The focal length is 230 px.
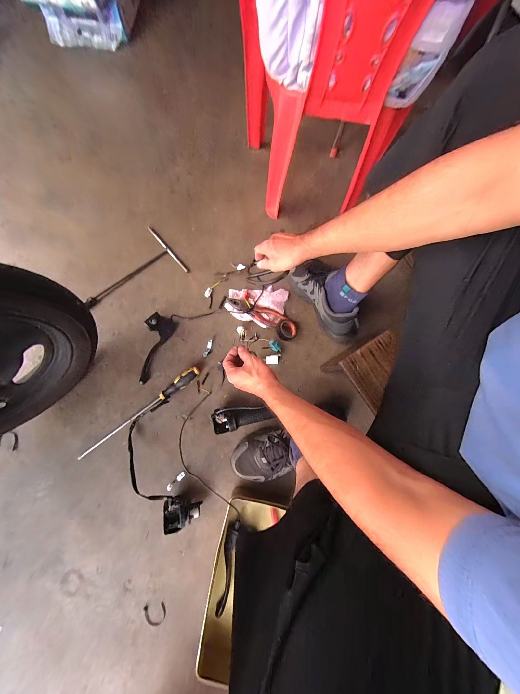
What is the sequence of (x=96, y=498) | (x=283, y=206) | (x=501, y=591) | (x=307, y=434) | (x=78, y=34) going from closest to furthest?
(x=501, y=591), (x=307, y=434), (x=96, y=498), (x=283, y=206), (x=78, y=34)

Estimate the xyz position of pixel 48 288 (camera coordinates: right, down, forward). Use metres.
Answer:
(-0.378, -0.104, 0.408)

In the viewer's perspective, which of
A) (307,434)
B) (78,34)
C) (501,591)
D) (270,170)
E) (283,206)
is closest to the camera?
(501,591)

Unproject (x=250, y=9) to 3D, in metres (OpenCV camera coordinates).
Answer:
(-0.019, -0.675, 0.457)

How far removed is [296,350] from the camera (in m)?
0.626

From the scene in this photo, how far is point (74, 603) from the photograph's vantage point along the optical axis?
486 mm

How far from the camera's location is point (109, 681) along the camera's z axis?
457 mm

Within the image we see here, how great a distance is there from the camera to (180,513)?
1.637ft

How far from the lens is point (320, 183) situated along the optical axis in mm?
789

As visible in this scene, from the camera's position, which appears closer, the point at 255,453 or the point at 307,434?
the point at 307,434

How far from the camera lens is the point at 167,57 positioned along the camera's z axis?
3.070 ft

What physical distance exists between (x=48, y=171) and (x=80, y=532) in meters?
1.085

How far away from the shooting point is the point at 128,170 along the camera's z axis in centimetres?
75.4

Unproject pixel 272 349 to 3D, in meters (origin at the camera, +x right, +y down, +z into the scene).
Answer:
(0.034, 0.007, 0.609)

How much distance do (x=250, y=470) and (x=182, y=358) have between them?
0.325m

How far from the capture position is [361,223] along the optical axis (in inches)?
12.60

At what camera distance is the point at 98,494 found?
538 mm

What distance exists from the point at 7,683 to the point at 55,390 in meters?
0.560

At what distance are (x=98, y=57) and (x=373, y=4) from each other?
4.126 ft

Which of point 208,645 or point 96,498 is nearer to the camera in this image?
point 208,645

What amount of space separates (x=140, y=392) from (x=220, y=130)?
893 millimetres

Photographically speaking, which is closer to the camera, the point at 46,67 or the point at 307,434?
the point at 307,434

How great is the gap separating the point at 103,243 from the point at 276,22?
647 millimetres
